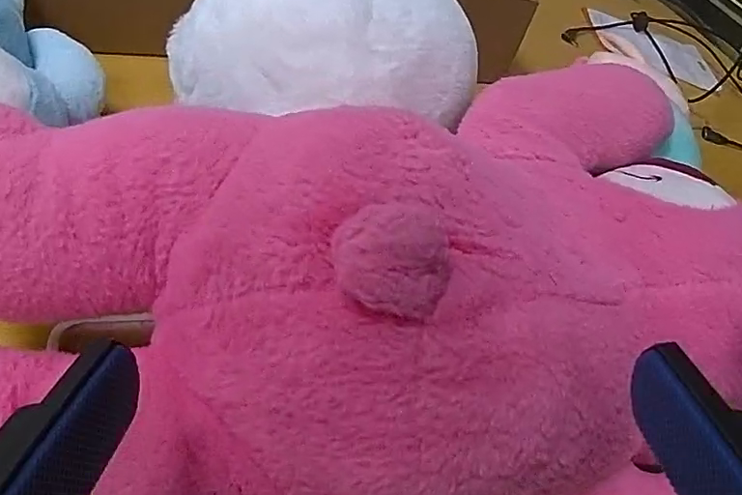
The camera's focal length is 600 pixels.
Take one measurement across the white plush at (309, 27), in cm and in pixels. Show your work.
Physical span: about 14.7 cm
Edge pixels: (180, 18), (475, 39)
Apparent span = sqrt((475 - 180)^2 + (39 - 18)^2) = 296 px
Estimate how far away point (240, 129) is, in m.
0.170
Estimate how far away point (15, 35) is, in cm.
24.8
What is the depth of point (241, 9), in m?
0.258
